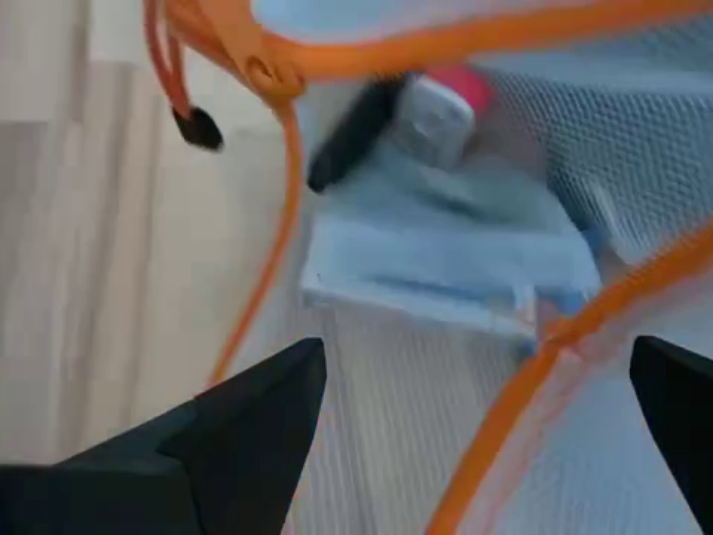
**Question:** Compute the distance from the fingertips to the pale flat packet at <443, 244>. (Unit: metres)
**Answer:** That's about 0.105 meters.

